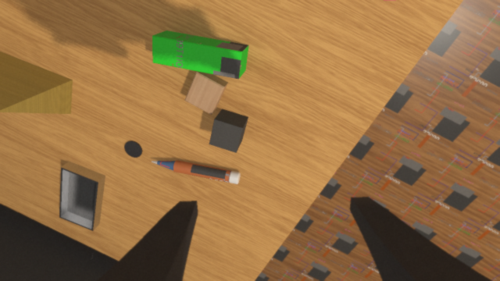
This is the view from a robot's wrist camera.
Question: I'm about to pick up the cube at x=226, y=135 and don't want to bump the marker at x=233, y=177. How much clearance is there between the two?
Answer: Approx. 0.04m

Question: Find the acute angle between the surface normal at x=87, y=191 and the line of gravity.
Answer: Approx. 0 deg

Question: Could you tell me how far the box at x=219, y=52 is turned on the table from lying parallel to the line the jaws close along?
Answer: Approx. 9 deg

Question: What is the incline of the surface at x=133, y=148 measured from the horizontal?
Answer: Approx. 0 deg

